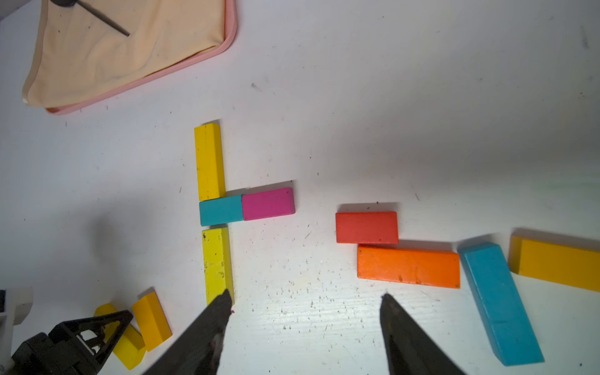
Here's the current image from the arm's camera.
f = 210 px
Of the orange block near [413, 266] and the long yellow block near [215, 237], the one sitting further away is the long yellow block.
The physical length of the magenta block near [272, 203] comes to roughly 62 millimeters.
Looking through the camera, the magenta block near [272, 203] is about 238 millimeters away.
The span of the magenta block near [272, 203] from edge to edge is 27 millimeters.
